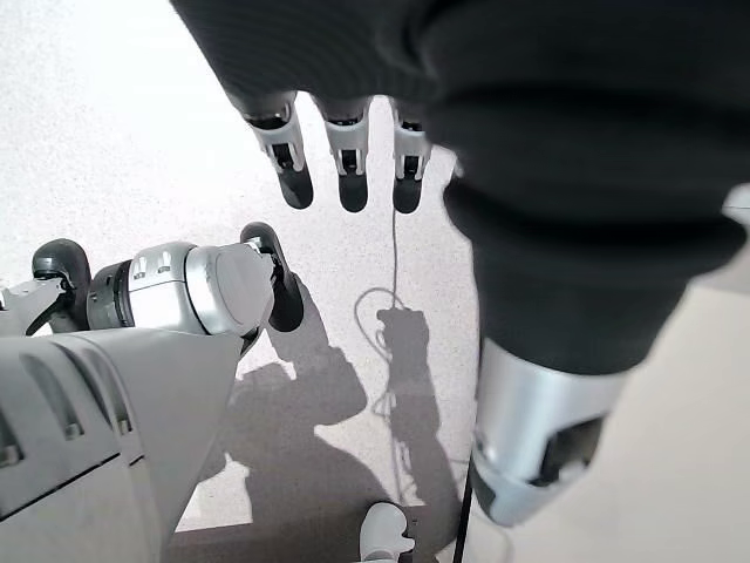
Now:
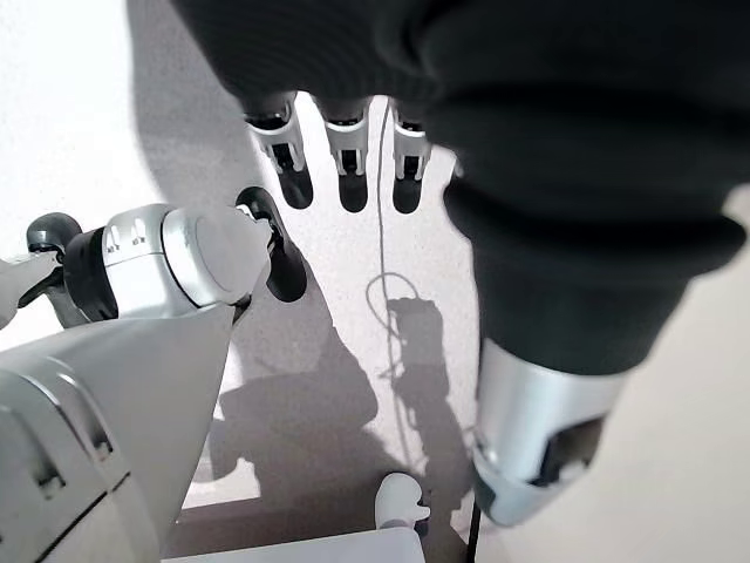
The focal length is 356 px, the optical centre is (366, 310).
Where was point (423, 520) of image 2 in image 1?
[407, 552]
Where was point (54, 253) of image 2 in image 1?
[58, 280]
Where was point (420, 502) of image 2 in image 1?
[404, 533]
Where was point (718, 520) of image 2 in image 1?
out of view
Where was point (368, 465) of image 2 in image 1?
[354, 493]
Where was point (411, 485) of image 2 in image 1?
[397, 515]
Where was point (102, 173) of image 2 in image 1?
[111, 202]
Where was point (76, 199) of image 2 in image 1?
[83, 227]
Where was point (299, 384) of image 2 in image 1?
[290, 411]
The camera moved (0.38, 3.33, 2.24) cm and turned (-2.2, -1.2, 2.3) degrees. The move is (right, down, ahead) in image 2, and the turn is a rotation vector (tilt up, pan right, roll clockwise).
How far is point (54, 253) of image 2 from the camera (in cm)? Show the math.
In image 1: (58, 280)
Lens distortion: too large to triangulate
Estimated depth ≈ 53.3 cm
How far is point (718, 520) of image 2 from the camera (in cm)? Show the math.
In image 1: out of view, so can't triangulate
Estimated depth ≈ 32.4 cm
